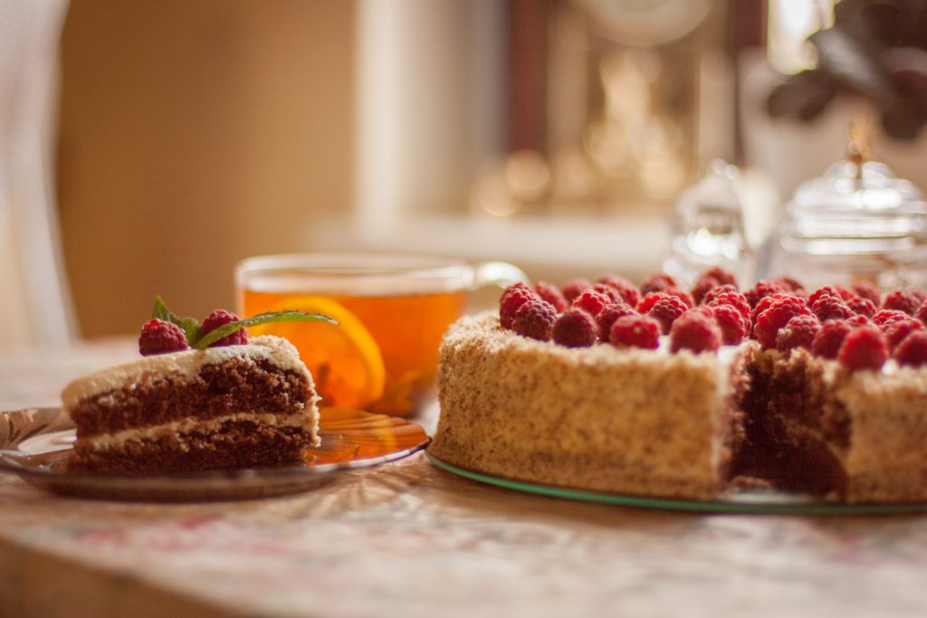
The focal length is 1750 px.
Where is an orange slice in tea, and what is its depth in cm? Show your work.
Pixel: (333, 351)
Edge pixels: (283, 301), (378, 397)
Apparent span = sqrt((378 - 283)^2 + (397 - 301)^2) = 135 px
True span ≈ 6.0 cm
Depth = focal length * true span / apparent span = 1750 * 6.0 / 135 = 77.8 cm
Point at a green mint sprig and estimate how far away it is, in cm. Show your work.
Pixel: (231, 326)
Edge pixels: (153, 317), (337, 320)
Apparent span = sqrt((337 - 153)^2 + (320 - 317)^2) = 184 px
True span ≈ 7.2 cm
Depth = focal length * true span / apparent span = 1750 * 7.2 / 184 = 68.5 cm
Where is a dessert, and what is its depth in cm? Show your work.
Pixel: (196, 400)
Edge pixels: (72, 419), (311, 382)
Apparent span = sqrt((311 - 72)^2 + (419 - 382)^2) = 242 px
True span ≈ 9.4 cm
Depth = focal length * true span / apparent span = 1750 * 9.4 / 242 = 68.0 cm
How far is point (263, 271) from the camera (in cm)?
80.1
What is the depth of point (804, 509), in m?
0.60
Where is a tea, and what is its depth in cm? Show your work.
Pixel: (366, 344)
Edge pixels: (242, 316), (436, 356)
Apparent span = sqrt((436 - 242)^2 + (356 - 316)^2) = 198 px
True span ≈ 9.0 cm
Depth = focal length * true span / apparent span = 1750 * 9.0 / 198 = 79.5 cm
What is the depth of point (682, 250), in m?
0.95
